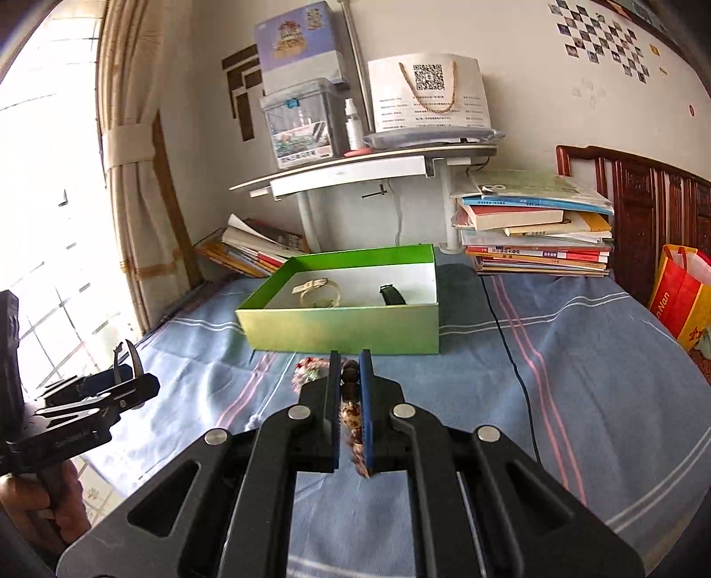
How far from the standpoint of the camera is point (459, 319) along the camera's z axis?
37.4cm

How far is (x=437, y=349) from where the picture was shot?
318mm

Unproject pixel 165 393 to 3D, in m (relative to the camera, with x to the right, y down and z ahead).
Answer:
(-0.282, 0.159, 0.323)

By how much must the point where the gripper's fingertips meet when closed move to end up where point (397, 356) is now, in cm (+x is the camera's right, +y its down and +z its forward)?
(5.7, 4.8, 20.5)

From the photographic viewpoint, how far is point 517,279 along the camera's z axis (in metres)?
0.42

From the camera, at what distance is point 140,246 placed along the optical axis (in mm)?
457

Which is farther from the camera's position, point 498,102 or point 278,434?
point 498,102

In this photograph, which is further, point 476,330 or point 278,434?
point 476,330

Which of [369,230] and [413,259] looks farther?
[369,230]

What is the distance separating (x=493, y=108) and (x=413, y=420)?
0.71 metres

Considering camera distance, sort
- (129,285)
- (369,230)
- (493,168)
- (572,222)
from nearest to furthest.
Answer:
(572,222)
(129,285)
(493,168)
(369,230)

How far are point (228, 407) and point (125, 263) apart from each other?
0.41 m

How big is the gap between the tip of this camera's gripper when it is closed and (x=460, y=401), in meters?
0.18

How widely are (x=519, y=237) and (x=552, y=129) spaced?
15.66 inches

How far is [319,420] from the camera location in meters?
0.07

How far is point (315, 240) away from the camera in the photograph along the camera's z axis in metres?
0.68

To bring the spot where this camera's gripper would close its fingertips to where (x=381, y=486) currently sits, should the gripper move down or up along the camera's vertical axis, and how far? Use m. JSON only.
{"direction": "down", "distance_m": 0.129}

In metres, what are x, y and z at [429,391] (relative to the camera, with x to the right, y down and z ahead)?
(0.084, 0.110, 0.274)

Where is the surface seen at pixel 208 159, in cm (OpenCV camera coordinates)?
(-43.8, -39.7, 68.9)

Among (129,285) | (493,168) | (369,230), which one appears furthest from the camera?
(369,230)

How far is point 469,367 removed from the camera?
0.948 ft

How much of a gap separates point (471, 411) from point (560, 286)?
0.983 feet

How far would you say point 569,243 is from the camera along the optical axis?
1.192ft

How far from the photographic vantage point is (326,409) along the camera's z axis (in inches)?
3.01

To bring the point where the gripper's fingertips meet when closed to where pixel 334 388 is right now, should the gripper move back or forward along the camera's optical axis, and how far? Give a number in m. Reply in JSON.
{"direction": "back", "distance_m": 0.043}

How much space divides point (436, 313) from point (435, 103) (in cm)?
41.7

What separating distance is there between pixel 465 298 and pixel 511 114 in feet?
1.62
